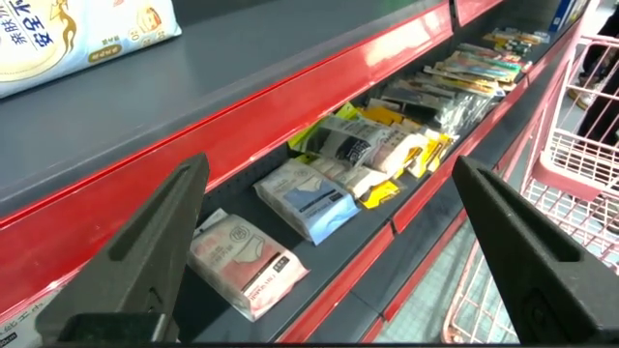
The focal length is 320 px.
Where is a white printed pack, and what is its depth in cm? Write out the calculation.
Location: (250, 269)
Endpoints: (216, 290), (266, 235)
Apparent size = sqrt((266 - 216)^2 + (290 - 235)^2) = 74 px
Physical size ≈ 12.6 cm
Depth = focal length * physical size / apparent size = 320 * 12.6 / 74 = 54.5 cm
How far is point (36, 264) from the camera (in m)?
0.16
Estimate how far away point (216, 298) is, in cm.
54.8
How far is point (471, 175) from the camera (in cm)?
11.2
